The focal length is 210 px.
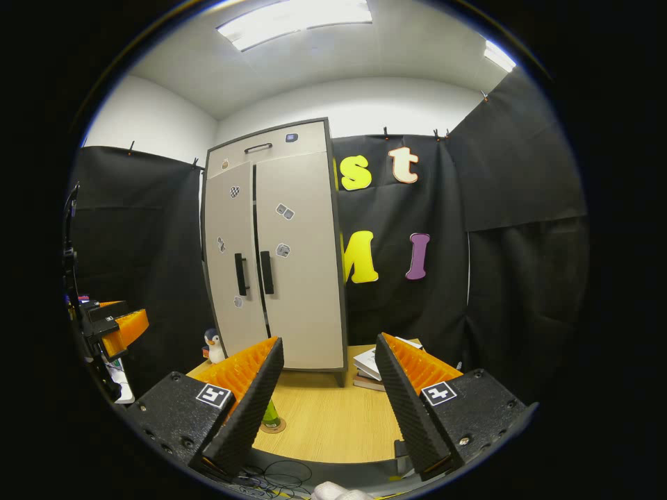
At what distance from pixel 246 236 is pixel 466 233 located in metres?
1.19

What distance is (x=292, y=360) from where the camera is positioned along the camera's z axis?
63.6cm

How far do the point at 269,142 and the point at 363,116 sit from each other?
2.988 feet

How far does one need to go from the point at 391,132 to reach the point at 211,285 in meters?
1.39

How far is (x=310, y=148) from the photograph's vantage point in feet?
2.04

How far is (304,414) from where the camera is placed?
1.461ft

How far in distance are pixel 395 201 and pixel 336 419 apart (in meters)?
1.19

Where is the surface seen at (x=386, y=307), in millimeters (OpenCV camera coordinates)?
(314, 378, 1162)

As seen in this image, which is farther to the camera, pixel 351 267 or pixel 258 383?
pixel 351 267

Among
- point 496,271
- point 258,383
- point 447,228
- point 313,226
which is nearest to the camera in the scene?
point 258,383

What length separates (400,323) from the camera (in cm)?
115.7

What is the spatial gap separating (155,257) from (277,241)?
0.69 meters

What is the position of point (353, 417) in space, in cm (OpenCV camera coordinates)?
(7.0, 56.2, 42.2)

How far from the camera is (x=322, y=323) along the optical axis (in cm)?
62.1

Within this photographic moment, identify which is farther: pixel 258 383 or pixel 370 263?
pixel 370 263

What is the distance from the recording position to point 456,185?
108.9 centimetres

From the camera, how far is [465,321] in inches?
41.40

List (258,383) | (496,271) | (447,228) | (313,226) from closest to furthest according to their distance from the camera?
1. (258,383)
2. (313,226)
3. (496,271)
4. (447,228)

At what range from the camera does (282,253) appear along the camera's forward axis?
24.59 inches

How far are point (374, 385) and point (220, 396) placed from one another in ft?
2.37

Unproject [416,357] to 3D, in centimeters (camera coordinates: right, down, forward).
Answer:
(5.1, 7.2, 10.3)

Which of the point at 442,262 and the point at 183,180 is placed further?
the point at 442,262

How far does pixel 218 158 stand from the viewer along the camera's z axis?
2.190 ft
